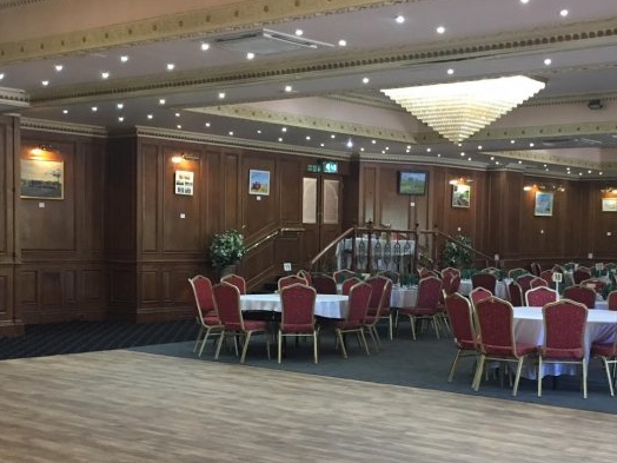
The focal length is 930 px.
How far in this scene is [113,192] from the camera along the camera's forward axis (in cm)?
1681

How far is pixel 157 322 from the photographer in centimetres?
1640

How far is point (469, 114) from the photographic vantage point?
11.5 meters

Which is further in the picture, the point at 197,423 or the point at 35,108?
the point at 35,108

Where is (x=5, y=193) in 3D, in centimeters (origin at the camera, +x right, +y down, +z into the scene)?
(-430, -52, 1380)

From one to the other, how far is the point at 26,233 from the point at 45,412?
8.47 m

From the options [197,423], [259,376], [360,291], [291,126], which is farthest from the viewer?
[291,126]

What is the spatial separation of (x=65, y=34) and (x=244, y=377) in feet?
12.8

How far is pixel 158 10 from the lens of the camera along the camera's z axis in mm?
8839

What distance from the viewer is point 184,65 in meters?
10.9

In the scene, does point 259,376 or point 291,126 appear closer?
point 259,376

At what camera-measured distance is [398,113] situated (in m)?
17.8

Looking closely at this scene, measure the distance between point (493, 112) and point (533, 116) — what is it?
213 inches

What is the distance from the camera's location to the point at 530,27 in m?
8.51

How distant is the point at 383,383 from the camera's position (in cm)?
950

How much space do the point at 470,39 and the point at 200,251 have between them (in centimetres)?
943

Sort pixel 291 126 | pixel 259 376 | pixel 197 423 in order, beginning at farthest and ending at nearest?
pixel 291 126 → pixel 259 376 → pixel 197 423

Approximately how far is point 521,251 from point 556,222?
1.96 metres

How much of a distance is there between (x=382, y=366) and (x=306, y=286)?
1306mm

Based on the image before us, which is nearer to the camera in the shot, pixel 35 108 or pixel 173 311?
pixel 35 108

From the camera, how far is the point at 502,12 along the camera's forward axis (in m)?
7.98

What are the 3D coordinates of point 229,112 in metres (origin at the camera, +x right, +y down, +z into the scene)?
(-1.21, -1.82, 14.69)

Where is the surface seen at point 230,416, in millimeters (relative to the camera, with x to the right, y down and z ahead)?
(-644, 1528, 7676)
